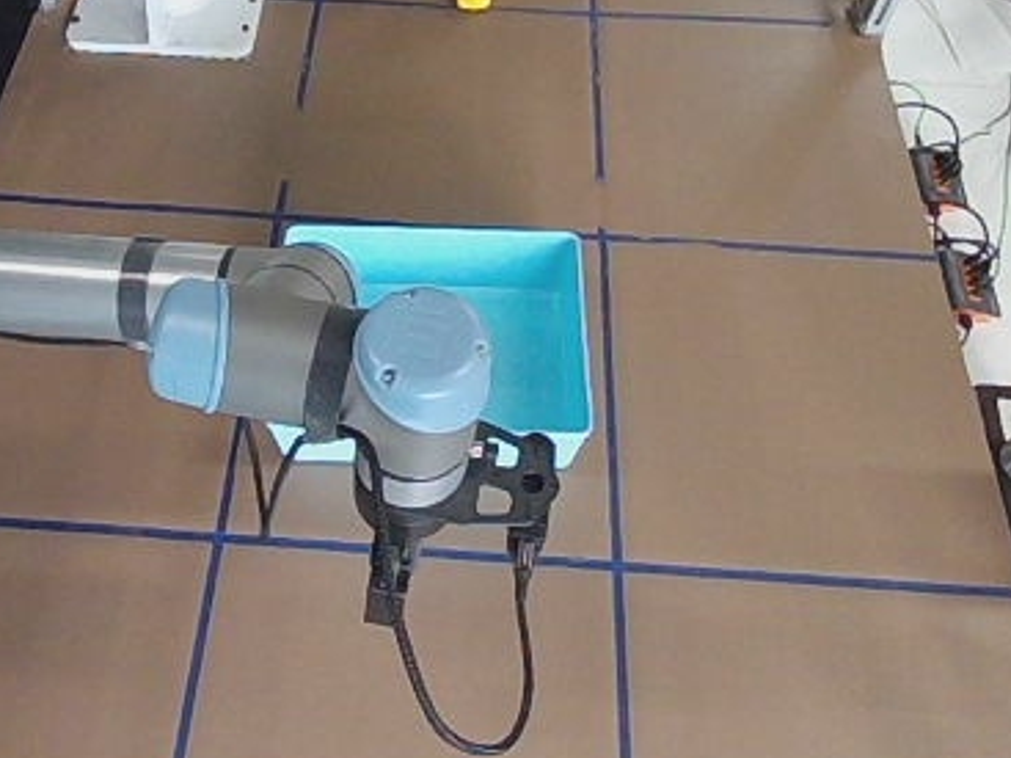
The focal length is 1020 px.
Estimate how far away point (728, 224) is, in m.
1.253
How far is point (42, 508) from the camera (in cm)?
104.2
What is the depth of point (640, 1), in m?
1.484
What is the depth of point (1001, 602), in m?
0.982
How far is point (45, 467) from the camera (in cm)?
106.7
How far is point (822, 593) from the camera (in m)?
0.989
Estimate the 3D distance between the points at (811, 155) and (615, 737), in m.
0.761
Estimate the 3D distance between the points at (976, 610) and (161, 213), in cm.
98.0
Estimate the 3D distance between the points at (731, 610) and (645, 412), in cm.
21.7
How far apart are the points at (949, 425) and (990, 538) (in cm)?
12.2
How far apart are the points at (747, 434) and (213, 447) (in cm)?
57.0
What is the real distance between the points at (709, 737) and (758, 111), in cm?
78.7
